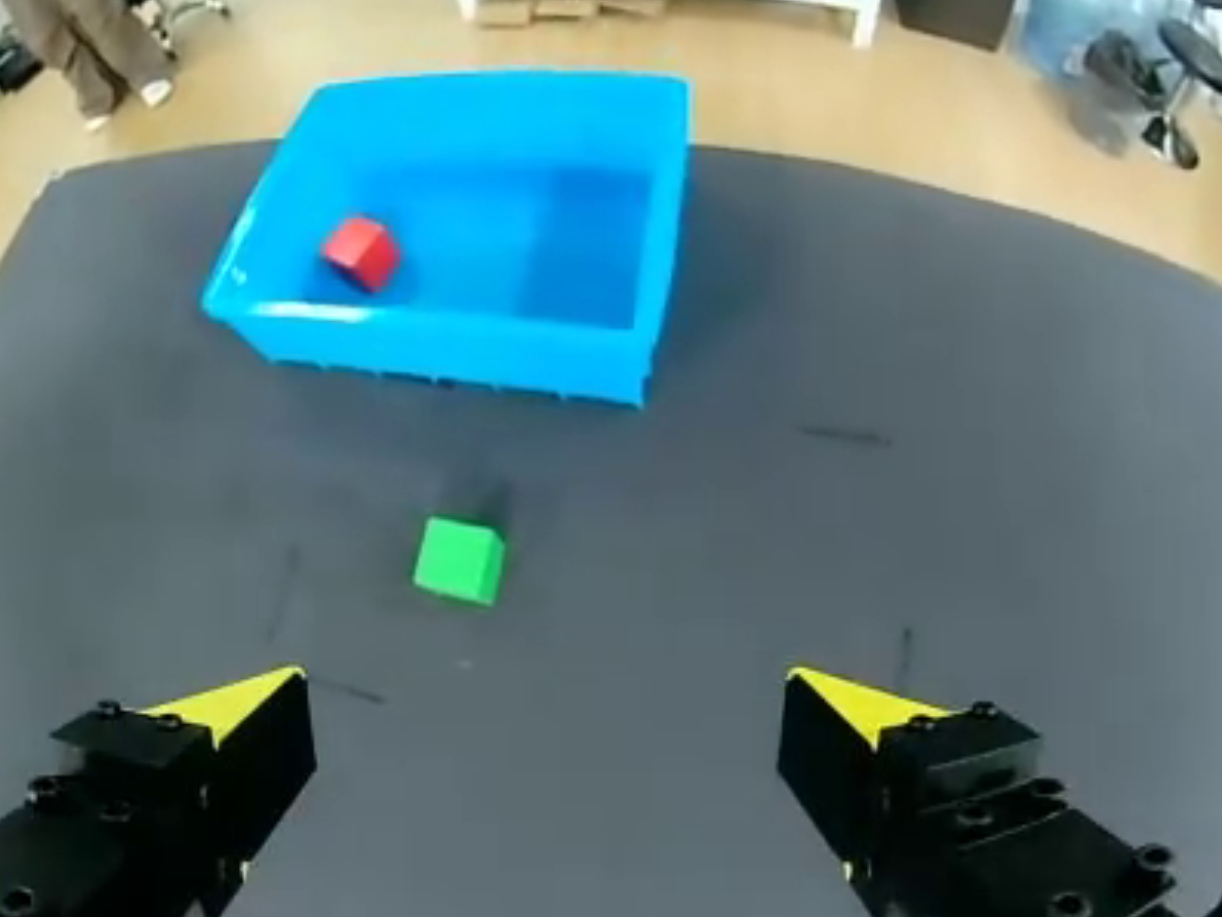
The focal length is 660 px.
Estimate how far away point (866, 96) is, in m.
1.268
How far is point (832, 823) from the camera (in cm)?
8.6
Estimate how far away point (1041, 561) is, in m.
0.261
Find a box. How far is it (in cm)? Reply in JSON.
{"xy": [558, 355], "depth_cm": 27.1}
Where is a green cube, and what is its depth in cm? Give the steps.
Location: (454, 561)
Edges: (452, 597), (467, 522)
Span in pixels = sqrt((467 - 452)**2 + (597 - 522)**2) = 76 px
Physical span ~ 3.3 cm
Depth = focal length * physical span / span in pixels = 660 * 3.3 / 76 = 28.7 cm
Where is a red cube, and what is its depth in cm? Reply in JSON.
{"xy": [355, 250], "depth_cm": 33.1}
